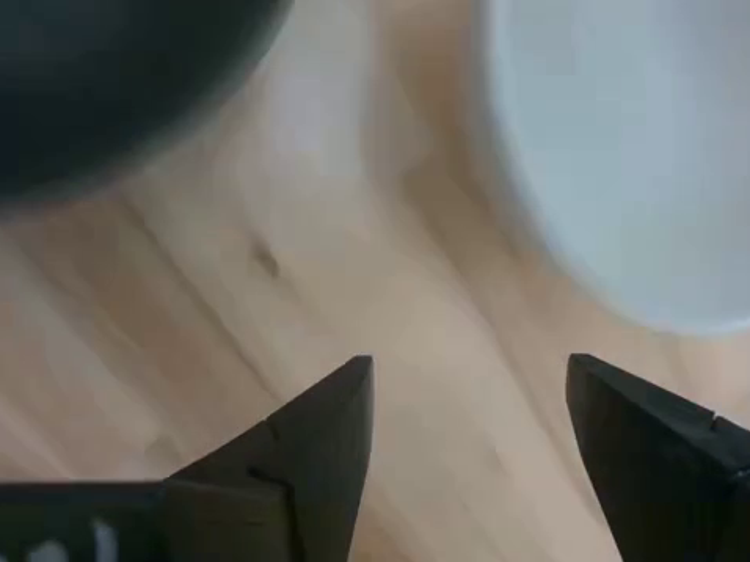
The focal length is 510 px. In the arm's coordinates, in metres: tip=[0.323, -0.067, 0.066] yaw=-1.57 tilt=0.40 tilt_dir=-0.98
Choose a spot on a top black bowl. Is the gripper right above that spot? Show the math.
Top black bowl: at (60, 77)
Going straight down, the gripper lands at: (378, 306)
Gap right in the image: about -0.092 m
Gap up in the image: about 0.070 m
Image right, in the arm's axes = (cos(yaw), sin(yaw)) = (cos(-1.57), sin(-1.57)) = (0.001, -1.000)
Image up, in the arm's axes = (-sin(yaw), cos(yaw)) = (1.000, 0.001)
Move = gap right * image right + gap up * image up = -0.092 * (0.001, -1.000) + 0.070 * (1.000, 0.001) = (0.070, 0.092) m
Goal = tip + move = (0.323, -0.067) + (0.070, 0.092) = (0.393, 0.025) m
Distance to move = sqrt(0.070^2 + 0.092^2) = 0.116 m
Lined up (within 0.02 m)? 0.116 >= 0.02, so no
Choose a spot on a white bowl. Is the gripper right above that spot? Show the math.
White bowl: at (651, 72)
Going straight down, the gripper lands at: (378, 306)
Gap right in the image: about 0.110 m
Gap up in the image: about 0.089 m
Image right, in the arm's axes = (cos(yaw), sin(yaw)) = (cos(-1.57), sin(-1.57)) = (0.001, -1.000)
Image up, in the arm's axes = (-sin(yaw), cos(yaw)) = (1.000, 0.001)
Move = gap right * image right + gap up * image up = 0.110 * (0.001, -1.000) + 0.089 * (1.000, 0.001) = (0.089, -0.110) m
Goal = tip + move = (0.323, -0.067) + (0.089, -0.110) = (0.412, -0.177) m
Distance to move = sqrt(0.089^2 + (-0.110)^2) = 0.141 m
Lined up (within 0.02 m)? 0.141 >= 0.02, so no
